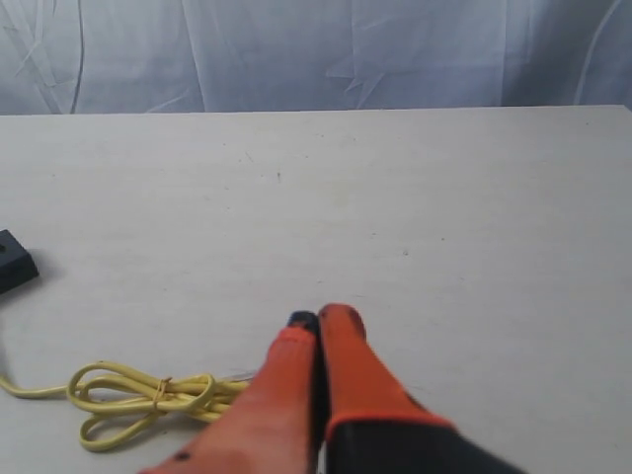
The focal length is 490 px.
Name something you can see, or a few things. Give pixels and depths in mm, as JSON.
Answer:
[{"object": "box", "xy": [15, 260], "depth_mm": 388}]

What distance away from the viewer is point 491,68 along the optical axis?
71.8 cm

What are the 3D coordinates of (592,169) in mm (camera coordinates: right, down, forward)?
(287, -49, 508)

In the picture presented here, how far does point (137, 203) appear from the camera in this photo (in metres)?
0.493

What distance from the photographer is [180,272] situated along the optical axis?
40.4 centimetres

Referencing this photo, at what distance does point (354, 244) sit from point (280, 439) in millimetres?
360

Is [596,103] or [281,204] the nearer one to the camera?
[281,204]

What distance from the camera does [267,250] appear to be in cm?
42.2

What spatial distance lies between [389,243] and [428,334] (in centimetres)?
10.2

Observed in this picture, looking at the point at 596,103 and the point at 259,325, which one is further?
the point at 596,103

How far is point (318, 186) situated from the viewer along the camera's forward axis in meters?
0.506

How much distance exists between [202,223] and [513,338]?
28.2cm

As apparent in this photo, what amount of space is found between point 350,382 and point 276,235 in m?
0.360

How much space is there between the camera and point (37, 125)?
0.665 metres

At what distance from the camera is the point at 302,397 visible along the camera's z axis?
79mm

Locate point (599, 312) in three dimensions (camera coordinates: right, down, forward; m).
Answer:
(0.203, 0.068, 0.349)

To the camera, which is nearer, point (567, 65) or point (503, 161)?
point (503, 161)

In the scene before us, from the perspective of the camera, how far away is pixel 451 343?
0.332 m
